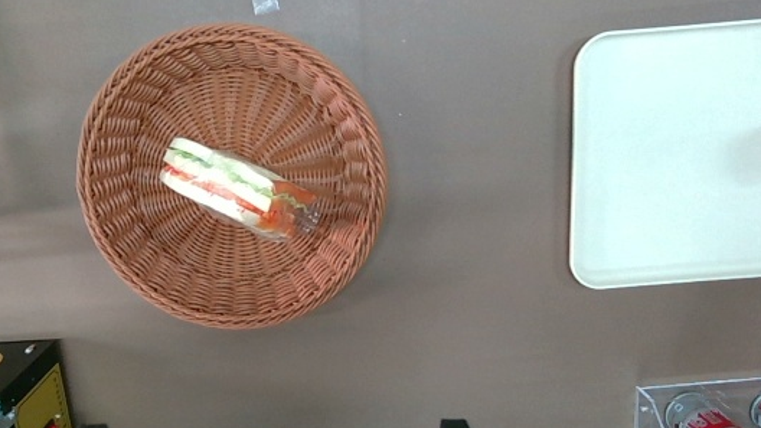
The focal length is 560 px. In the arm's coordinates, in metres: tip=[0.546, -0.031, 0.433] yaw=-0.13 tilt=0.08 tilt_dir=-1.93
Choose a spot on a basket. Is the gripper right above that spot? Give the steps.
Basket: at (136, 245)
Spot straight below the gripper: (305, 174)
Gap right in the image ≈ -0.175 m
Gap up in the image ≈ -0.068 m
Image right, in the arm's axes = (cos(yaw), sin(yaw)) = (cos(-0.13), sin(-0.13)) = (0.992, -0.130)
Image up, in the arm's axes = (-sin(yaw), cos(yaw)) = (0.130, 0.992)
Move = gap right × image right + gap up × image up = -0.175 × (0.992, -0.130) + (-0.068) × (0.130, 0.992) = (-0.182, -0.045) m
Goal = tip + move = (0.546, -0.031) + (-0.182, -0.045) = (0.364, -0.076) m
Length of the move = √((-0.182)² + (-0.045)²) = 0.187 m
Lined up (within 0.02 m)? 0.187 ≥ 0.02, so no
